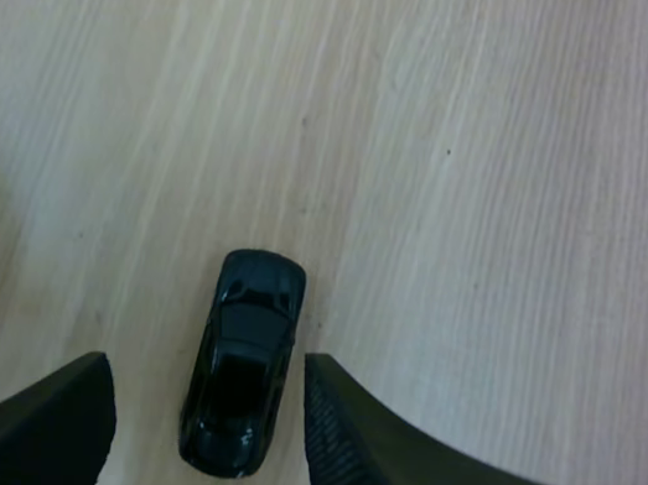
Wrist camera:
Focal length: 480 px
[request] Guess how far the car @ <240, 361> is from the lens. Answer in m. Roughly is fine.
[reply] About 0.14 m.
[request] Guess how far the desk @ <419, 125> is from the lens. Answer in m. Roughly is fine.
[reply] About 0.17 m.
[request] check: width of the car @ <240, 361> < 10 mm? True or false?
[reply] False.
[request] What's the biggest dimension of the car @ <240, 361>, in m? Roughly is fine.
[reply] About 0.07 m.
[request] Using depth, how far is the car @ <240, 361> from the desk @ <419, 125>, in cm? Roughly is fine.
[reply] About 11 cm.
